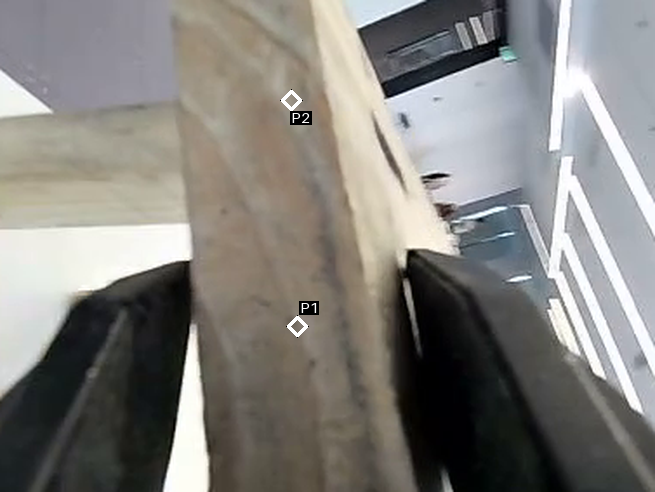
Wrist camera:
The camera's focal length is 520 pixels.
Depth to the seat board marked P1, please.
Roughly 0.071 m
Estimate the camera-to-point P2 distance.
Roughly 0.083 m
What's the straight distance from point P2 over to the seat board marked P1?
Roughly 0.037 m
